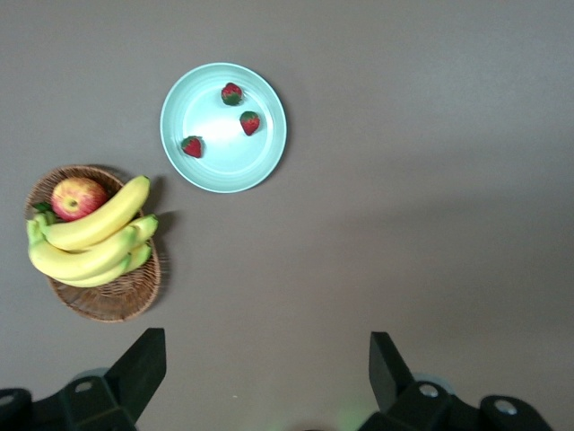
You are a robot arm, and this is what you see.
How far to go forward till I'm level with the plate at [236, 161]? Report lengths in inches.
16.4
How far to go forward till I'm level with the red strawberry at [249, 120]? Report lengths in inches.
15.2
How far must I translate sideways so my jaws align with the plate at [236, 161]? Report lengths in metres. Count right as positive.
-0.078
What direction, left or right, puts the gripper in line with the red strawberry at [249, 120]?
left
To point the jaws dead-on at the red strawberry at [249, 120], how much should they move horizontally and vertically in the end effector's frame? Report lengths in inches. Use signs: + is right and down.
(-2.0, -7.1)
